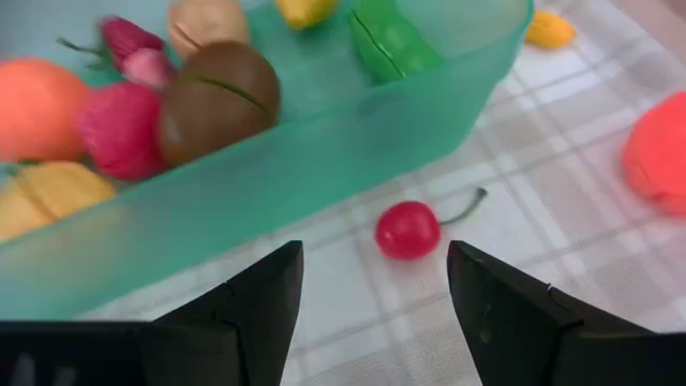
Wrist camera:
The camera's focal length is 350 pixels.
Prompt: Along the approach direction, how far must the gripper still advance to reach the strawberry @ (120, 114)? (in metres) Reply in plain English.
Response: The fingertips would draw level with the strawberry @ (120, 114) after a forward move of 0.061 metres.

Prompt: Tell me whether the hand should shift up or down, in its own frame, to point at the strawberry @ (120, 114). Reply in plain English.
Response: To aim directly at the strawberry @ (120, 114), the end effector must shift, in its own frame, up.

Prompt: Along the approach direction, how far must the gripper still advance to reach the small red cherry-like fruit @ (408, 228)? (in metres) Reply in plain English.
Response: The fingertips would draw level with the small red cherry-like fruit @ (408, 228) after a forward move of 0.025 metres.

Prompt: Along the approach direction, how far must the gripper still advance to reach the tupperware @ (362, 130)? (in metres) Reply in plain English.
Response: The fingertips would draw level with the tupperware @ (362, 130) after a forward move of 0.022 metres.

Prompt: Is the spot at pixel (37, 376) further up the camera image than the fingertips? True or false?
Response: False.

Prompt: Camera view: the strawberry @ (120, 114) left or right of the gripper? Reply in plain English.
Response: For alignment with the strawberry @ (120, 114), the direction of travel is left.

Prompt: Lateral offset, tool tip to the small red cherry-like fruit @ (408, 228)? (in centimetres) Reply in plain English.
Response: Laterally, the small red cherry-like fruit @ (408, 228) lies away from the gripper tips by 1.4 centimetres right.

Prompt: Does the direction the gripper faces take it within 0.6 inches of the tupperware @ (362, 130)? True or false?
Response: false

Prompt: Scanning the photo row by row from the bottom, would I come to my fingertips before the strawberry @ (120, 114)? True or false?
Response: True.

